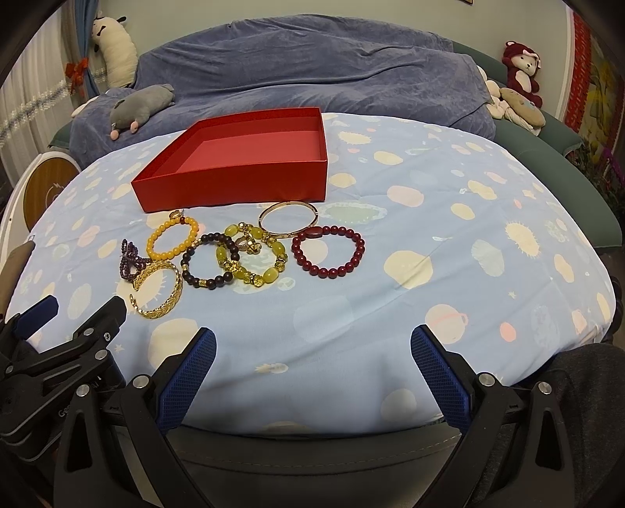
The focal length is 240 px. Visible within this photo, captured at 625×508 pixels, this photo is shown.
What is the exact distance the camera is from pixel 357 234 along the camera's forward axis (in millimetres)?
223

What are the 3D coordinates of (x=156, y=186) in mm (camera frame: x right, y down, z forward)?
(-187, -91, 233)

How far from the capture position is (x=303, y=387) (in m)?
0.14

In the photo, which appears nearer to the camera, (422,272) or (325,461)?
(325,461)

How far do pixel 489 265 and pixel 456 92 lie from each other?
1.27m

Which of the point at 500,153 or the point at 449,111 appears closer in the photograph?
the point at 500,153

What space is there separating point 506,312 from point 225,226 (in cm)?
28.8

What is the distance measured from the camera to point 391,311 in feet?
0.57

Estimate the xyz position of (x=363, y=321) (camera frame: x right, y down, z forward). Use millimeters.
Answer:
(36, 42, 169)

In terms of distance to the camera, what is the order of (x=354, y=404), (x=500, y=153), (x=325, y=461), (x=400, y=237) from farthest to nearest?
1. (x=500, y=153)
2. (x=400, y=237)
3. (x=354, y=404)
4. (x=325, y=461)

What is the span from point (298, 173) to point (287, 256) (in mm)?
90

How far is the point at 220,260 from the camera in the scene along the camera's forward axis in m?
0.20

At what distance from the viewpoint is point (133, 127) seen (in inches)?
30.00

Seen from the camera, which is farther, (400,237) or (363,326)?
(400,237)

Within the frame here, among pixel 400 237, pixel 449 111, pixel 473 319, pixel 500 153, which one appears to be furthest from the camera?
pixel 449 111

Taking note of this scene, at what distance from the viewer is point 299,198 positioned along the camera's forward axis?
25.9cm

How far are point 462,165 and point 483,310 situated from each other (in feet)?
0.99

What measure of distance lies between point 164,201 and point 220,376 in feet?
0.73

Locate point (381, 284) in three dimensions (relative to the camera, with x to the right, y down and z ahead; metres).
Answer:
(0.054, 0.018, 0.190)

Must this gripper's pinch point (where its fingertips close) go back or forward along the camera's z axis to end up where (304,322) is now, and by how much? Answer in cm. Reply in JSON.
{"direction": "forward", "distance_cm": 4.1}

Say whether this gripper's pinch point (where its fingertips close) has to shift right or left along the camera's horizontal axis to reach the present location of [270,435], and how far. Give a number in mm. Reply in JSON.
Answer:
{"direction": "left", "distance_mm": 28}

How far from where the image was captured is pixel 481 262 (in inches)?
8.02

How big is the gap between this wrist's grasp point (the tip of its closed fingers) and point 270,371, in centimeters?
4.8

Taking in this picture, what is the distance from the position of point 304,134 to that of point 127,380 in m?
0.44

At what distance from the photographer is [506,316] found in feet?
0.53

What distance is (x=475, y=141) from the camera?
1.507 feet

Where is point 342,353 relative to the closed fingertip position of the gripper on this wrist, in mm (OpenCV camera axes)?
(18, 24, 25)
